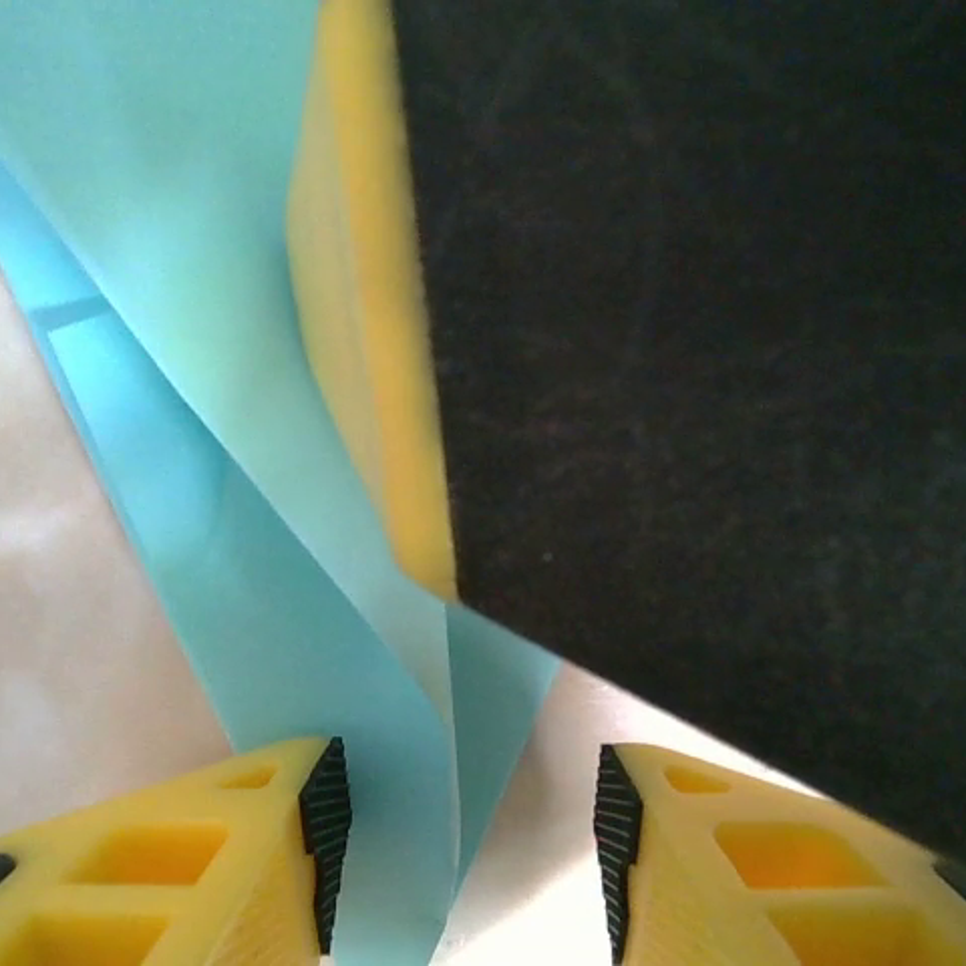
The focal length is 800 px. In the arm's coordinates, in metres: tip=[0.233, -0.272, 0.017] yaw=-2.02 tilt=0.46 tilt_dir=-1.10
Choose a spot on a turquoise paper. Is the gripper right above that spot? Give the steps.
Turquoise paper: pixel (119, 135)
Going straight down, the gripper lands at: (461, 761)
Gap right in the image ≈ -0.037 m
Gap up in the image ≈ 0.071 m
Image right, in the arm's axes = (cos(yaw), sin(yaw)) = (cos(-2.02), sin(-2.02)) = (-0.434, -0.901)
Image up, in the arm's axes = (-sin(yaw), cos(yaw)) = (0.901, -0.434)
Move = gap right · image right + gap up · image up = -0.037 · (-0.434, -0.901) + 0.071 · (0.901, -0.434) = (0.080, 0.003) m
Goal = tip + move = (0.233, -0.272) + (0.080, 0.003) = (0.313, -0.269) m
Distance to move = √(0.080² + 0.003²) = 0.080 m
Lined up (within 0.02 m)? 0.080 ≥ 0.02, so no
